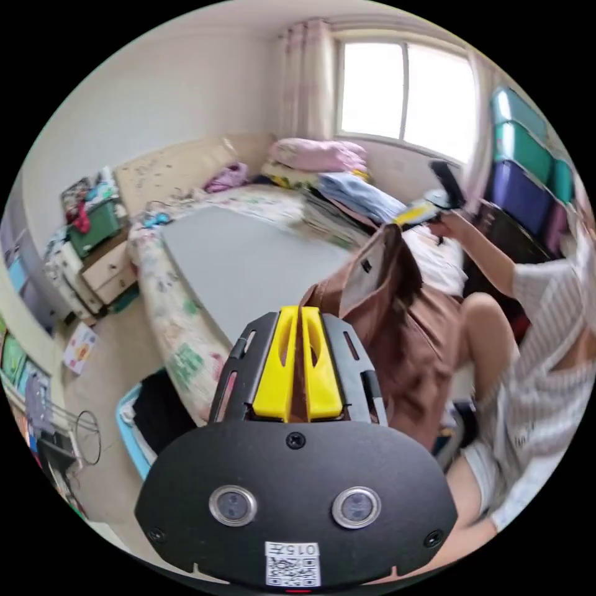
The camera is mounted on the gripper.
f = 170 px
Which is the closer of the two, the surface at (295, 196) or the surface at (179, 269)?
surface at (179, 269)
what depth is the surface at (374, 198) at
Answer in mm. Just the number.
714
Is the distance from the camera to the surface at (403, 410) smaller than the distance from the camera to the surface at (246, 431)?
No.
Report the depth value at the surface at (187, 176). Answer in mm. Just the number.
1439
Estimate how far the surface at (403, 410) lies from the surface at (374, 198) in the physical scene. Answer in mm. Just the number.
867
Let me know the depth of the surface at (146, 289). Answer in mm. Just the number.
634
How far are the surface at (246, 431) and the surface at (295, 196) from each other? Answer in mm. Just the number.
1618
